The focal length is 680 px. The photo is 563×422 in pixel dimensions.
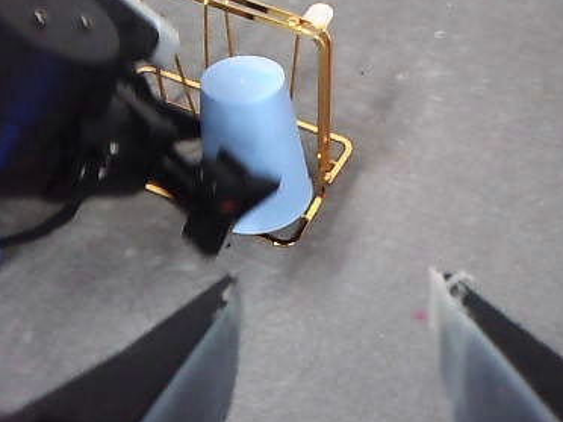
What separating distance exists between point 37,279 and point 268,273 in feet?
0.55

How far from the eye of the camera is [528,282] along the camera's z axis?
51.3 centimetres

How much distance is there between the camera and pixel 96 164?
35.1 cm

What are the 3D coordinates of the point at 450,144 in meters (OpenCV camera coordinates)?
(0.151, -0.059, 0.599)

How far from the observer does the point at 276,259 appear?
0.53m

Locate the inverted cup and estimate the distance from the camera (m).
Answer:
(256, 153), 0.455 m

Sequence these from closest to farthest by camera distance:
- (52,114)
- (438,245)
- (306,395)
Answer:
(52,114) < (306,395) < (438,245)

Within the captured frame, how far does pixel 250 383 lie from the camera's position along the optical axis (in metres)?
0.47

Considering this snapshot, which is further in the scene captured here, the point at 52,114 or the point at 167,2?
the point at 167,2

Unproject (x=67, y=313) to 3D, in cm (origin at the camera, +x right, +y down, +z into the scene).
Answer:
(-14.9, 7.1, 50.6)

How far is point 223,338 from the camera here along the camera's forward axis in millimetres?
113

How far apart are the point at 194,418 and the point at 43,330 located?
0.43 meters

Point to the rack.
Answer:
(307, 50)

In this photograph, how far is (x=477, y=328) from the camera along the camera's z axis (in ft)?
0.34

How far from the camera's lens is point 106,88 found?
1.070 ft

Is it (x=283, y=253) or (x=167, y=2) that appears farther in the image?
(x=167, y=2)

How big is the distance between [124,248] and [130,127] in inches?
7.63

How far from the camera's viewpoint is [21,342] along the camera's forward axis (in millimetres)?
494

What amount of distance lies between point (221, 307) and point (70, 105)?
0.23 meters
